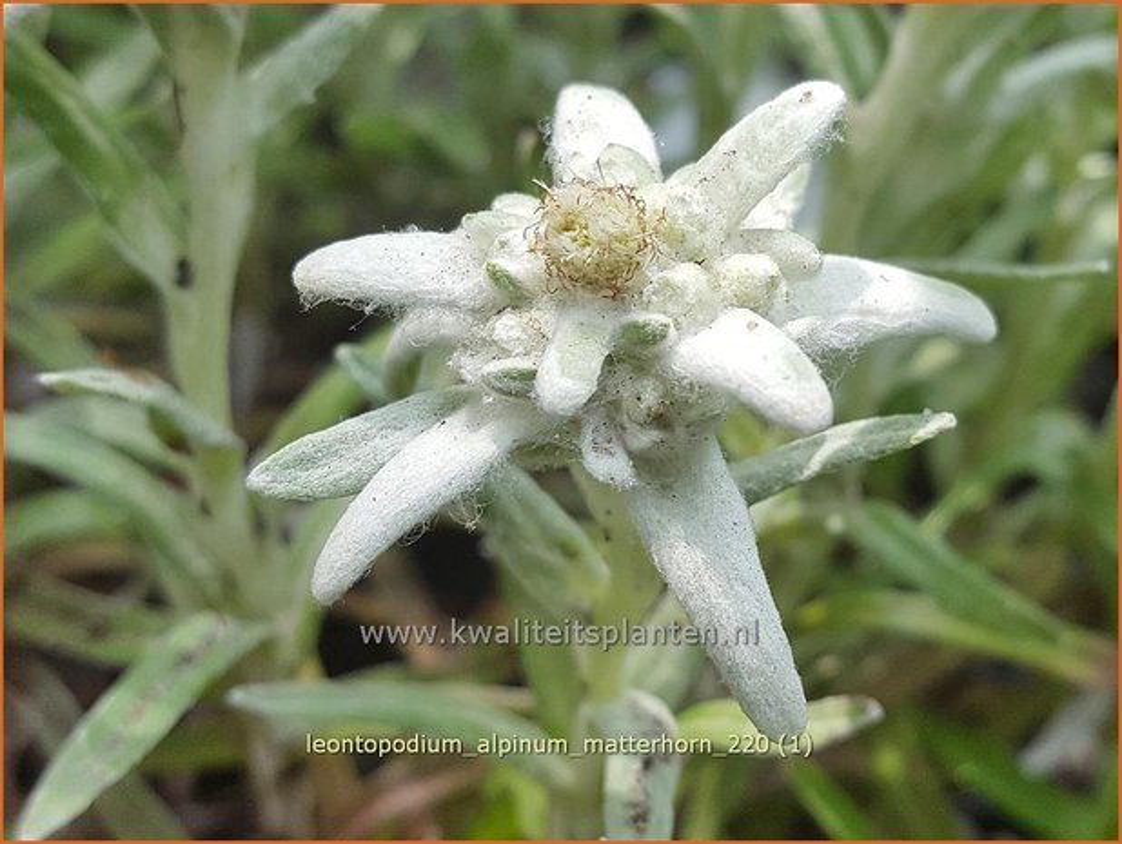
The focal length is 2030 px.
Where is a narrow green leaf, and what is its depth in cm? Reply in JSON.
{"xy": [396, 714], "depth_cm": 13.5}
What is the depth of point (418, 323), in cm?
11.7
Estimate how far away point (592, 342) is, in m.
0.11
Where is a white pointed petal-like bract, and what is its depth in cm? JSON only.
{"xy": [719, 581], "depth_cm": 11.0}
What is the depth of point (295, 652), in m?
0.15
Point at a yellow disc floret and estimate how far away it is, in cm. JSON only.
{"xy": [596, 238], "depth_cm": 10.8}
